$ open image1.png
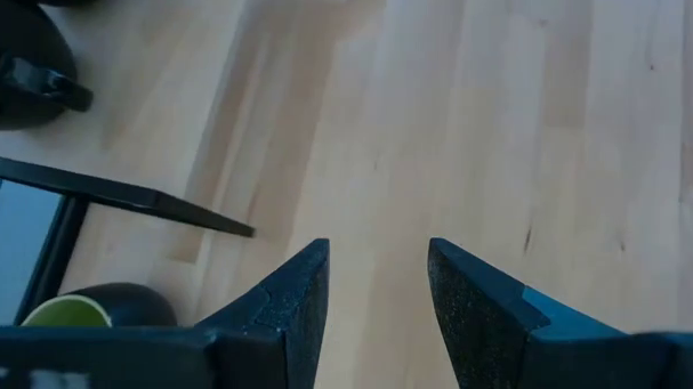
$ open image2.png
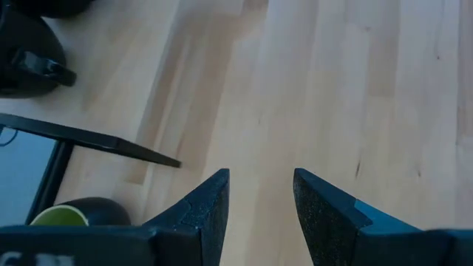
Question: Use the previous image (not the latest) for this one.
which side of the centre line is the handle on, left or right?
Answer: left

